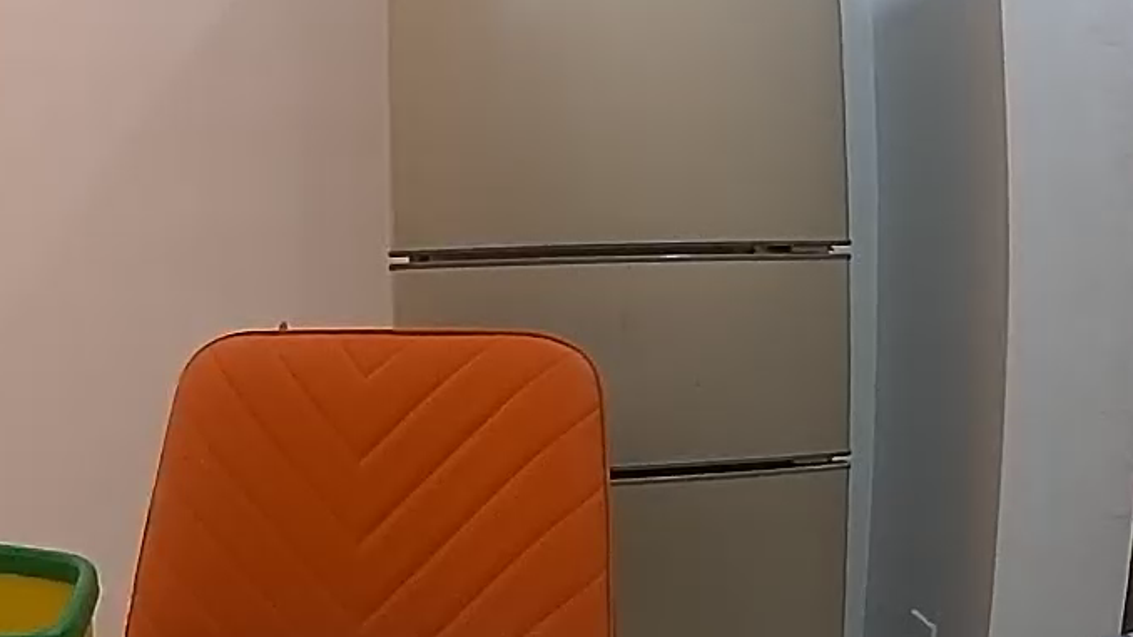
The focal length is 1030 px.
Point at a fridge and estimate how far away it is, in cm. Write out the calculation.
Position in the image: (615, 2)
Edge pixels: (393, 156), (844, 149)
Apparent span = √((844 - 393)² + (156 - 149)²) = 451 px
Actual span ≈ 50.7 cm
Distance from the camera = focal length · actual span / apparent span = 1030 · 50.7 / 451 = 115.8 cm
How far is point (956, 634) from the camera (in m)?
1.423
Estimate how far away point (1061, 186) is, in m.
1.263
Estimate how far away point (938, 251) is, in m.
1.471
